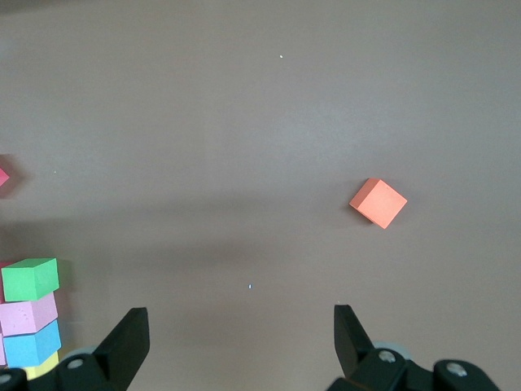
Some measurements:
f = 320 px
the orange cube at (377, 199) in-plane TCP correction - right 20.7cm, up 1.2cm
